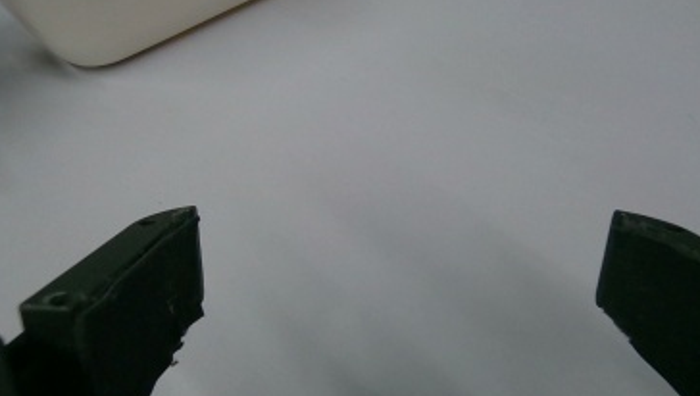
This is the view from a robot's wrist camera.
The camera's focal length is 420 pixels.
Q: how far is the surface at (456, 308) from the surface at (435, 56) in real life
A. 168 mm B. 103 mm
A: A. 168 mm
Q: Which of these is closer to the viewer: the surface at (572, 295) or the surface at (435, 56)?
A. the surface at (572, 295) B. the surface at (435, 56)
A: A. the surface at (572, 295)
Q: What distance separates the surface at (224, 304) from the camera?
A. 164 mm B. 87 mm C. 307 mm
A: A. 164 mm
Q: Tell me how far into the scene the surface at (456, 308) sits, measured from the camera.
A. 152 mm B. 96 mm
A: A. 152 mm
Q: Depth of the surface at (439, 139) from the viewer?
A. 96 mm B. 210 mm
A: B. 210 mm
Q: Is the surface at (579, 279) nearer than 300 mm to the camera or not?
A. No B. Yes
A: B. Yes
